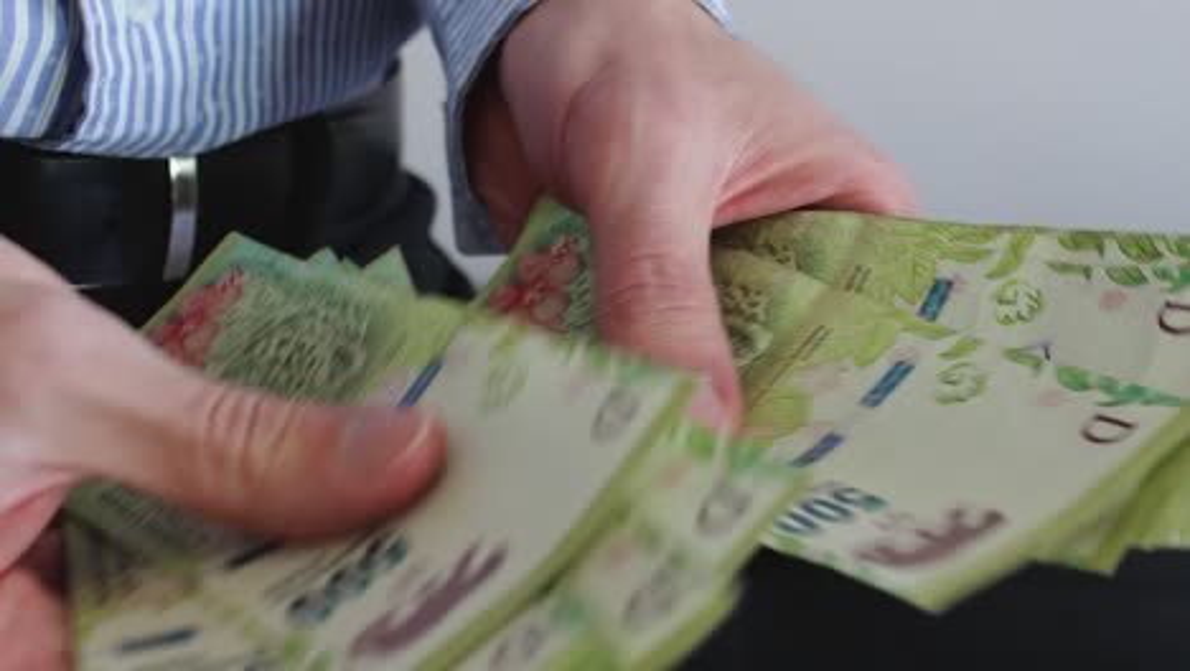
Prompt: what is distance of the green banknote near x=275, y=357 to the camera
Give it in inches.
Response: 15.4 inches

